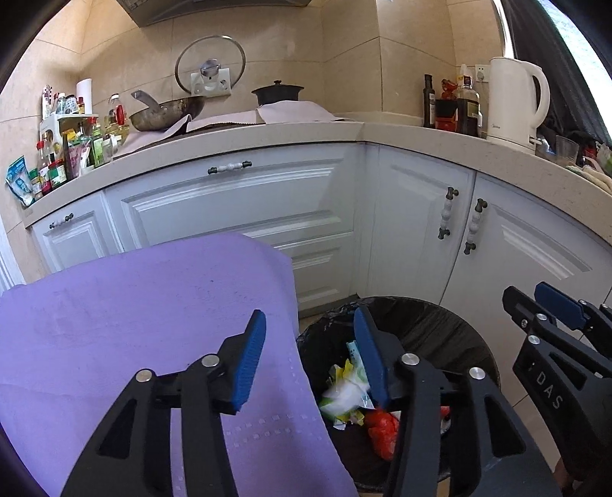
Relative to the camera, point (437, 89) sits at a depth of 65.1cm.
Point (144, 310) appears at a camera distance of 22.2cm.
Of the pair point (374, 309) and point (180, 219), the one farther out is point (180, 219).
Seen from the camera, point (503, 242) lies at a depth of 32.6cm.
